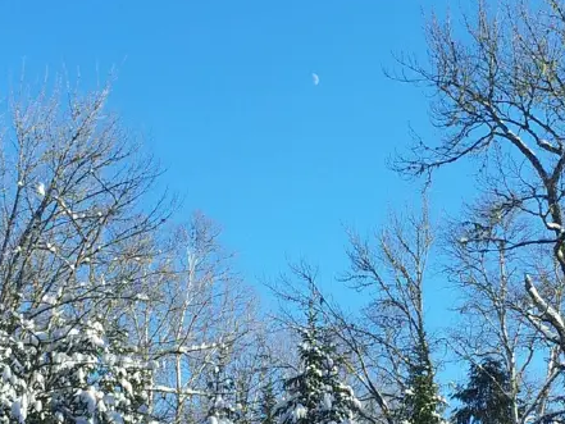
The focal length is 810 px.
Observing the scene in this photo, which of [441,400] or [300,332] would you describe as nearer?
[300,332]

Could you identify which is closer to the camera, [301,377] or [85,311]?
[301,377]

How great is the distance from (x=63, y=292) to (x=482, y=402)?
44.6 feet

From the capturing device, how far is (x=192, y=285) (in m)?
27.4

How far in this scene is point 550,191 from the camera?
1365 cm

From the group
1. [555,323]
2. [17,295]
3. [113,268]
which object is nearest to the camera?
[555,323]

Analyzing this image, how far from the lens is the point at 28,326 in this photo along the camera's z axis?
49.0 feet

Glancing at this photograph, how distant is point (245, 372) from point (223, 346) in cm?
600

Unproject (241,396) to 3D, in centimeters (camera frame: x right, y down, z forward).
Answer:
(-92, 422, 1861)

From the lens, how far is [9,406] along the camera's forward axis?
40.4ft

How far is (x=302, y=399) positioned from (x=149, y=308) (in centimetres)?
1252

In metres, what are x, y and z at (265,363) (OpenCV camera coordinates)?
(-0.51, 4.84, 25.97)

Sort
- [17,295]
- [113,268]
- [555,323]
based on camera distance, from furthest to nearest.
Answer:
[113,268] > [17,295] > [555,323]

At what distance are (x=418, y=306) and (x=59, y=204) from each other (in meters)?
10.2

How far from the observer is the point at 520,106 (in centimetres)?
1380

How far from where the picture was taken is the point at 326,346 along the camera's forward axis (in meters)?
14.7

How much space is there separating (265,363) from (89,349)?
11.9m

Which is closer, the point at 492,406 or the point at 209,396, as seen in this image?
the point at 209,396

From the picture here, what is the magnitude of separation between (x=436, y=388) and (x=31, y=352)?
9.09 metres

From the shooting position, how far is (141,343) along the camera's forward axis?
893 inches

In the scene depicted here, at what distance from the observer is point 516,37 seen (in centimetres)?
1390

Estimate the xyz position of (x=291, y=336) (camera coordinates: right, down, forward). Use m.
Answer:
(0.35, 4.51, 29.38)

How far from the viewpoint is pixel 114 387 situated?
48.6 feet
